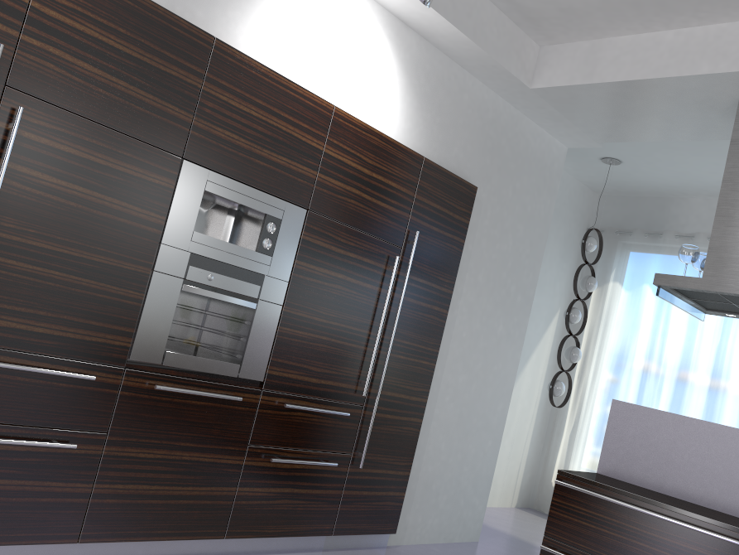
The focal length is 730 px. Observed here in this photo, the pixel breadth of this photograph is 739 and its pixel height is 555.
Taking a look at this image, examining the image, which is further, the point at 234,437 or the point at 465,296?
the point at 465,296

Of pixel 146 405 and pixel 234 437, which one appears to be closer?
pixel 146 405

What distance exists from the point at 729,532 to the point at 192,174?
300 centimetres

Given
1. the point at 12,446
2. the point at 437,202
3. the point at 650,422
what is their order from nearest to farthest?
the point at 12,446, the point at 650,422, the point at 437,202

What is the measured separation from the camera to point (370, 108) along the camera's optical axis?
434 cm

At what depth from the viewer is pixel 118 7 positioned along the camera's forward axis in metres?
3.16

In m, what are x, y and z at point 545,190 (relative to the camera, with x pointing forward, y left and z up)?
(5.77, -1.39, 0.69)

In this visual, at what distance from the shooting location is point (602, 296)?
25.3 feet

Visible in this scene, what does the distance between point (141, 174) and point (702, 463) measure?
10.6 ft

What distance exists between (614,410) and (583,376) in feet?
11.3

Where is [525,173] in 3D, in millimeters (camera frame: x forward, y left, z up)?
(5541, -1178, 785)

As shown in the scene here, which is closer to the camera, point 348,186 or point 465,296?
point 348,186

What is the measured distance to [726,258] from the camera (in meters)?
4.14

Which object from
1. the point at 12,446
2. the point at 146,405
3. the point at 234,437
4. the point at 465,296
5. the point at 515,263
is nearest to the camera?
the point at 12,446

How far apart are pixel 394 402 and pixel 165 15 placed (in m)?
2.62

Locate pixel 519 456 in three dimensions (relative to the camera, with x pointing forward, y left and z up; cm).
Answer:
(754, -155, -185)

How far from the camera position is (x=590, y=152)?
682 cm

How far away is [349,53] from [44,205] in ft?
6.35

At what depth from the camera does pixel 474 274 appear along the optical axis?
5.23m

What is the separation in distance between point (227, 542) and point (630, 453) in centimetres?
232

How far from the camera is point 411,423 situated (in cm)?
482

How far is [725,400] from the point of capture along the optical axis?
6680 mm

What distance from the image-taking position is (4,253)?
116 inches
